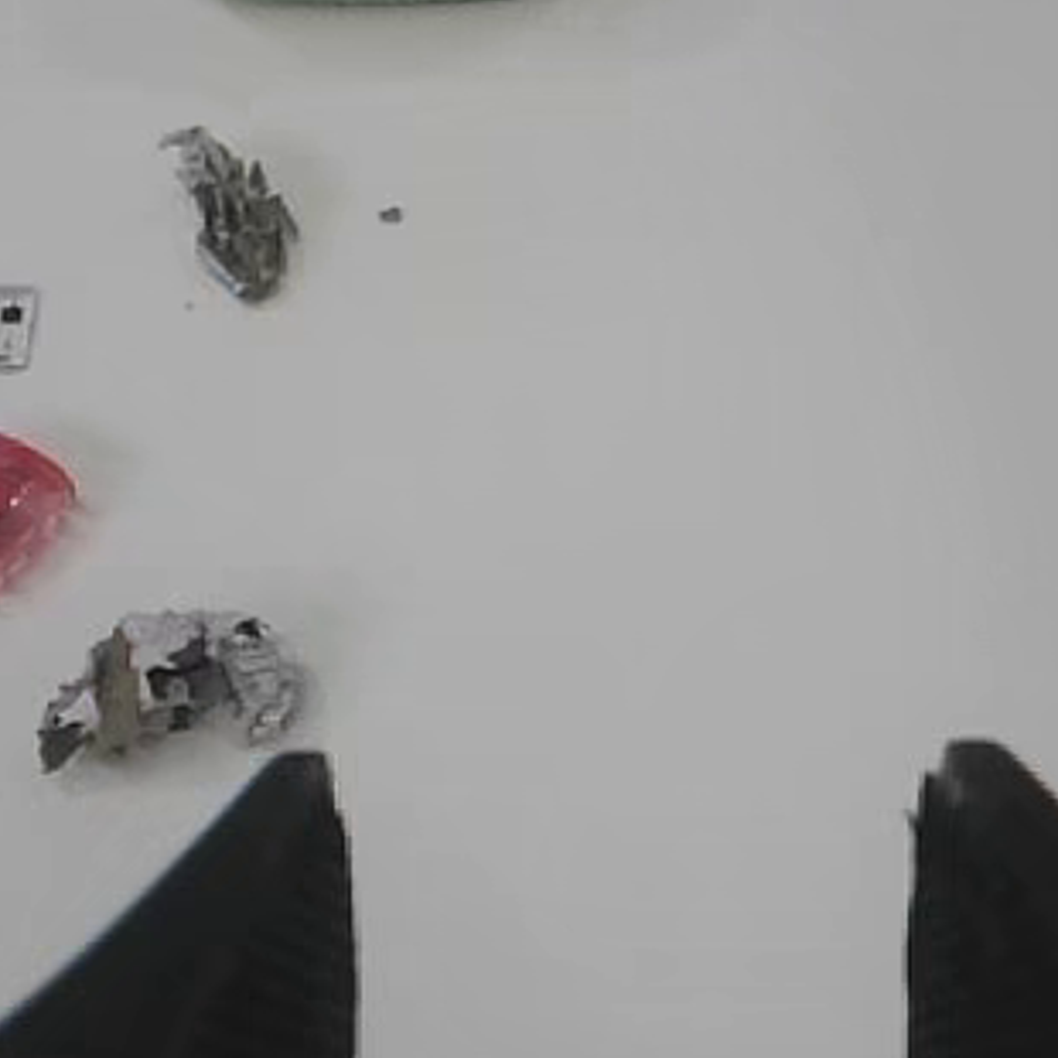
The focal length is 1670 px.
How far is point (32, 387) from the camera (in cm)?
43.4
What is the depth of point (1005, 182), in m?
0.46
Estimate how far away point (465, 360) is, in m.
0.43
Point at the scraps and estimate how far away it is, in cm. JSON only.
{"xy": [172, 680], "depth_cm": 35.2}
